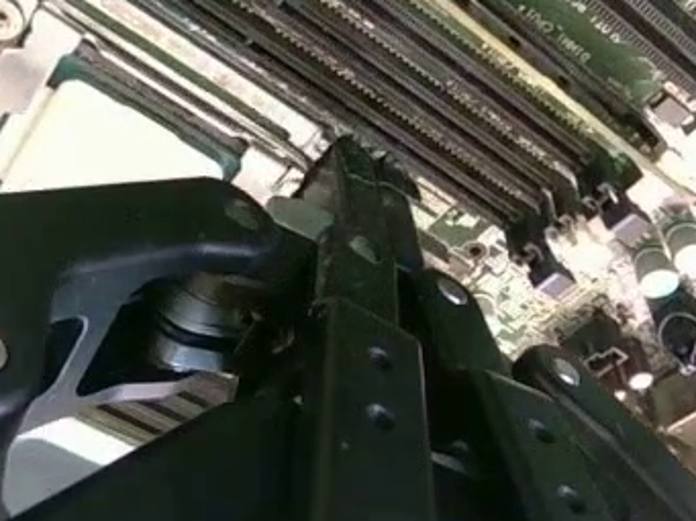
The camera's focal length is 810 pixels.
So how far away from us is the surface at x=260, y=276 in this picture? Answer: The surface at x=260, y=276 sits about 10.8 cm away.
Camera distance of the surface at x=29, y=258? Answer: 8.1 cm, roughly.
The surface at x=666, y=33 — depth? Answer: Somewhere near 14.6 cm.
What is the distance between the camera and the surface at x=133, y=299? Answer: That's 10.4 cm.
Is the surface at x=656, y=146 nearer to the point the photo was taken from than the surface at x=256, y=423? True or false? Answer: false
Please tell me the depth of the surface at x=180, y=315 as seen from the camera. Answer: Close to 10.5 cm.
How much distance lies between the surface at x=656, y=146 and the surface at x=29, y=258, point to point? Answer: Roughly 12.7 cm in a straight line.
